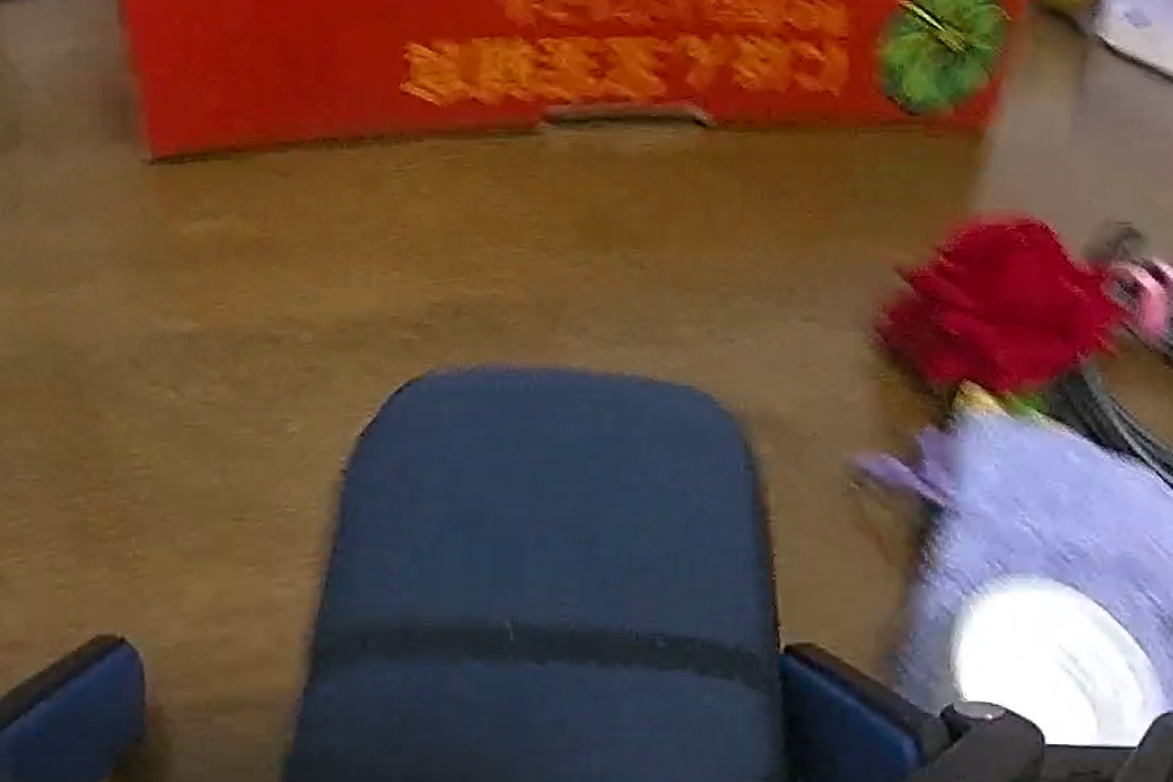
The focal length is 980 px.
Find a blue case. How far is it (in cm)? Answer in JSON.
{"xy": [543, 589], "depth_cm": 13.9}
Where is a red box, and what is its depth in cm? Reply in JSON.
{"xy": [556, 21], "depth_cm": 28.7}
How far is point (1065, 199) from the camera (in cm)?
30.3
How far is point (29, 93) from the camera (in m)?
0.35
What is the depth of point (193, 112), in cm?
28.8
